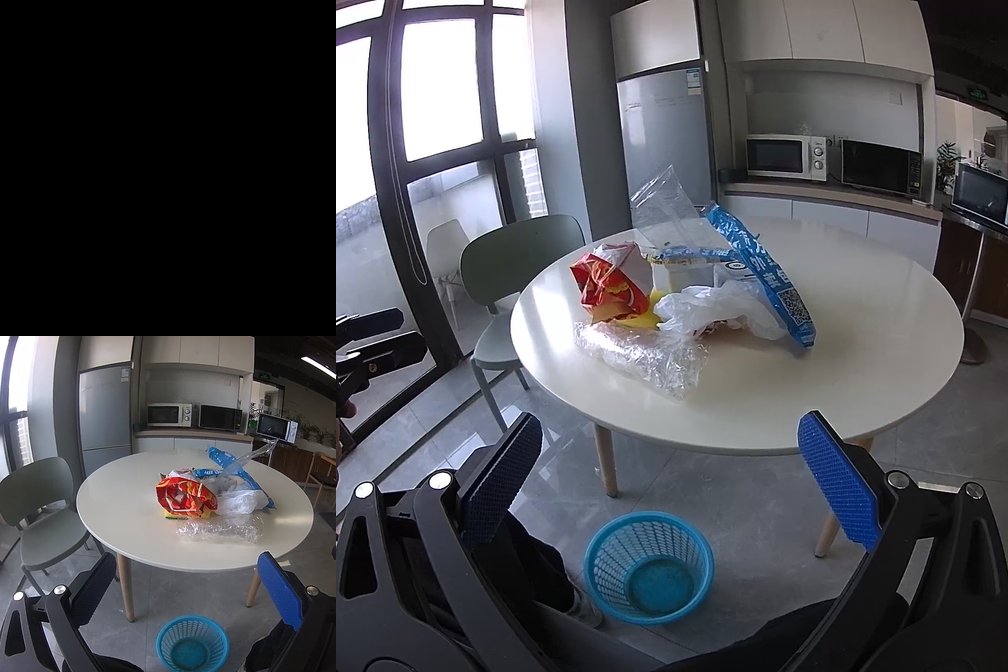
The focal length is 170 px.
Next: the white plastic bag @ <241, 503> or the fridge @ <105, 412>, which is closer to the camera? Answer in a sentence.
The white plastic bag is closer.

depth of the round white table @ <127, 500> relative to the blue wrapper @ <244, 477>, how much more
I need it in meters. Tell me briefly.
About 0.06 metres further away.

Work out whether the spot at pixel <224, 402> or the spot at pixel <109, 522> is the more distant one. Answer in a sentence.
That would be the spot at pixel <224, 402>.

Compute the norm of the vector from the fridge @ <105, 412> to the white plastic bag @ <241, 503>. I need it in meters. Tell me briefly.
Estimated: 1.51 metres.

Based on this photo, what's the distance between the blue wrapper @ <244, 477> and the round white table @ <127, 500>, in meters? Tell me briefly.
Estimated: 0.28 metres.

